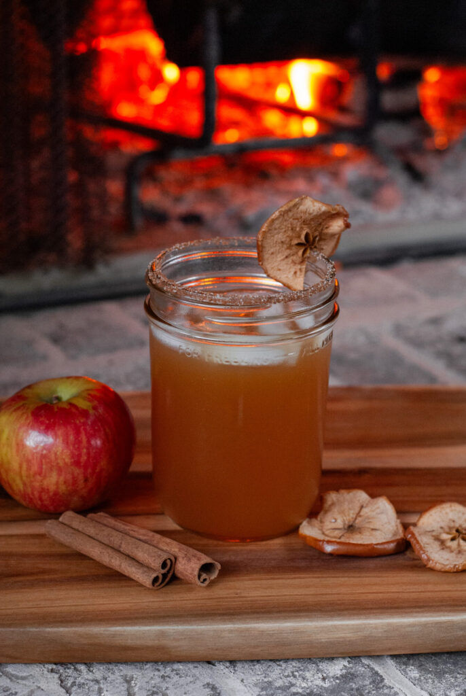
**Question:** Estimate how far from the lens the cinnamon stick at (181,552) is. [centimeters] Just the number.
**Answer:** 52.8

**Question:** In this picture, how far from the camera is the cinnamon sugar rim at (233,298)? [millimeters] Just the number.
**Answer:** 511

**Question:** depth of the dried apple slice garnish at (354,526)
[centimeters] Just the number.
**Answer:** 55.3

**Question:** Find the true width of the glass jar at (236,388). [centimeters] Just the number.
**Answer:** 7.4

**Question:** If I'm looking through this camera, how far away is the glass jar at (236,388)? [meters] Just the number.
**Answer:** 0.525

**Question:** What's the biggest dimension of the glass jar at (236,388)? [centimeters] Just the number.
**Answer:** 12.8

